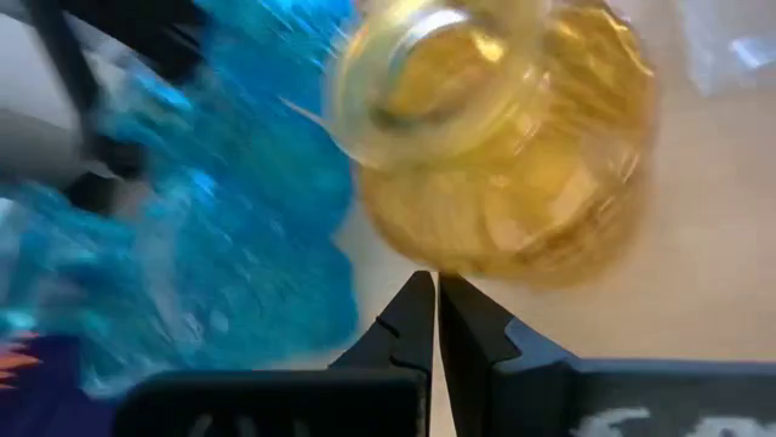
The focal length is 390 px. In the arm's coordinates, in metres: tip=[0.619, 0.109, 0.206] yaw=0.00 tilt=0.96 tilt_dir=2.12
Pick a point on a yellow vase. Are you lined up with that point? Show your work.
Yellow vase: pixel (502, 204)
Where the gripper would land if lowered vertically: (507, 314)
Error right in the image ≈ 0.018 m
Error up in the image ≈ 0.024 m
Image right, in the arm's axes = (cos(yaw), sin(yaw)) = (cos(0.00), sin(0.00)) = (1.000, 0.000)
Image up, in the arm's axes = (-sin(yaw), cos(yaw)) = (0.000, 1.000)
Move = error right * image right + error up * image up = 0.018 * (1.000, 0.000) + 0.024 * (0.000, 1.000) = (0.018, 0.024) m
New position = tip + move = (0.619, 0.109) + (0.018, 0.024) = (0.637, 0.133) m
Distance to move = sqrt(0.018^2 + 0.024^2) = 0.030 m
Lined up (within 0.02 m)? 0.030 >= 0.02, so no
